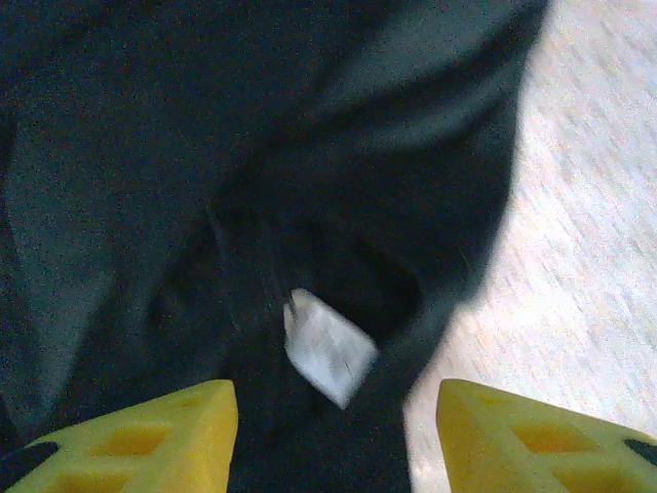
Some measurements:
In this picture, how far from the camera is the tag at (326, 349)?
Approximately 19.6 cm

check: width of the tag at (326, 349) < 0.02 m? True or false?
False

